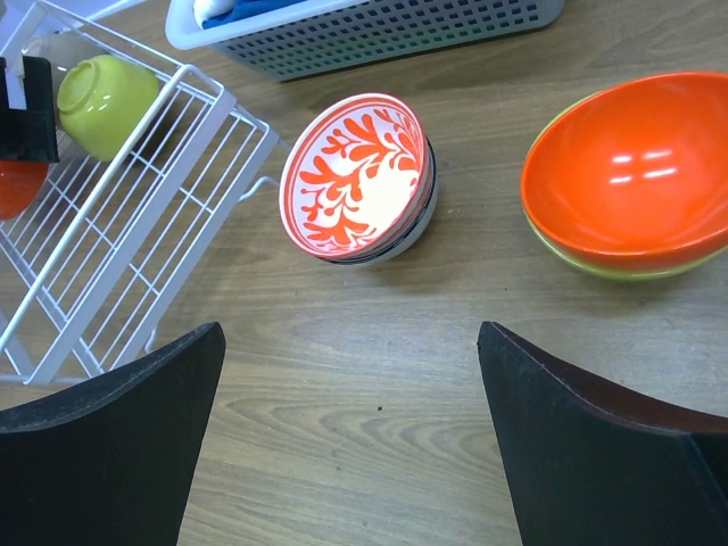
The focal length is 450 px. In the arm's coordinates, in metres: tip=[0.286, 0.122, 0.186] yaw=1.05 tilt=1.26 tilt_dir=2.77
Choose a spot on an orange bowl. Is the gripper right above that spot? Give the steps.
Orange bowl: at (626, 176)
Where the gripper would land: (470, 386)
Offset right in the picture ≈ 0.109 m
Offset up in the picture ≈ 0.104 m
Picture right, in the arm's axes = (cos(yaw), sin(yaw)) = (cos(1.05), sin(1.05)) = (0.498, 0.867)
Picture up, in the arm's axes = (-sin(yaw), cos(yaw)) = (-0.867, 0.498)
Move = offset right × picture right + offset up × picture up = 0.109 × (0.498, 0.867) + 0.104 × (-0.867, 0.498) = (-0.036, 0.146) m
Target = tip + move = (0.286, 0.122) + (-0.036, 0.146) = (0.250, 0.268) m
Length of the move = √((-0.036)² + 0.146²) = 0.150 m
Lined up (within 0.02 m)? 0.150 ≥ 0.02, so no
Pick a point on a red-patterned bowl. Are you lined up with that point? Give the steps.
Red-patterned bowl: at (355, 173)
Where the gripper would land: (470, 386)
Offset right in the picture ≈ -0.063 m
Offset up in the picture ≈ 0.158 m
Picture right, in the arm's axes = (cos(yaw), sin(yaw)) = (cos(1.05), sin(1.05)) = (0.498, 0.867)
Picture up, in the arm's axes = (-sin(yaw), cos(yaw)) = (-0.867, 0.498)
Move = offset right × picture right + offset up × picture up = -0.063 × (0.498, 0.867) + 0.158 × (-0.867, 0.498) = (-0.168, 0.024) m
Target = tip + move = (0.286, 0.122) + (-0.168, 0.024) = (0.118, 0.146) m
Length of the move = √((-0.168)² + 0.024²) = 0.170 m
Lined up (within 0.02 m)? 0.170 ≥ 0.02, so no
